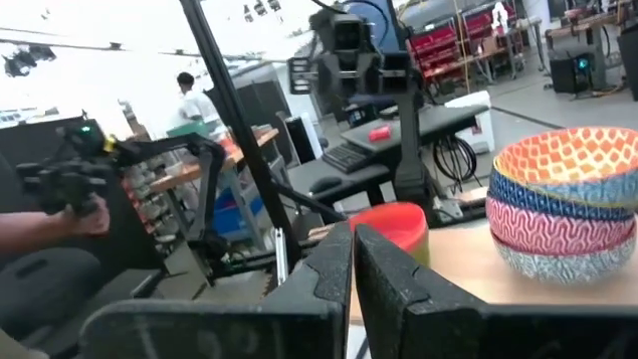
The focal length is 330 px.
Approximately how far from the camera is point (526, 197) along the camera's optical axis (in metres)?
0.30

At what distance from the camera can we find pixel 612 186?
0.27m

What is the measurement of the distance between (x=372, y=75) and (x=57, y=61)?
4.10 metres

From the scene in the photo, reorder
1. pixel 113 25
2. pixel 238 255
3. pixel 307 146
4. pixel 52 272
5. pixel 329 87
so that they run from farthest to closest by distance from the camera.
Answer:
pixel 113 25
pixel 307 146
pixel 52 272
pixel 238 255
pixel 329 87

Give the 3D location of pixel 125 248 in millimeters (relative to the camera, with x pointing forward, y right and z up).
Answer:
(2352, -1408, -504)

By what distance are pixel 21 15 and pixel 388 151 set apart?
12.648ft

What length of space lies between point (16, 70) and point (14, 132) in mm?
1618

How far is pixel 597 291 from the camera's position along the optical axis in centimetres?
31.5

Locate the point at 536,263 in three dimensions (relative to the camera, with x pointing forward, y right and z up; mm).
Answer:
(316, 216, -84)

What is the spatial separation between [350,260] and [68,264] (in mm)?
1903

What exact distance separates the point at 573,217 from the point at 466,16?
520.2cm

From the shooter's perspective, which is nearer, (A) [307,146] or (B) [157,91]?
(A) [307,146]

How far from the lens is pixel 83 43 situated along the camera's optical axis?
357.9 cm

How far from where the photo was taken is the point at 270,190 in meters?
0.82

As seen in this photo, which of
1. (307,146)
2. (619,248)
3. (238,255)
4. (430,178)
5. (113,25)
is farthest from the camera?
(113,25)

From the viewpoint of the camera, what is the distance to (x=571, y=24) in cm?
355.5

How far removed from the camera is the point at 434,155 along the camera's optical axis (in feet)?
6.35

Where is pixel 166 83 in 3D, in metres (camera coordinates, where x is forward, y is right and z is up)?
(3.964, -1.866, 1.167)

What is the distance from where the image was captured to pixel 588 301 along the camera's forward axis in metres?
0.31

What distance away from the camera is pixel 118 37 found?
3.84 m

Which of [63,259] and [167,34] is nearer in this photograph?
[63,259]

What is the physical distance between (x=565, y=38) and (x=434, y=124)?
12.539 ft

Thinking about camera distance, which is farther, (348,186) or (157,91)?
(157,91)
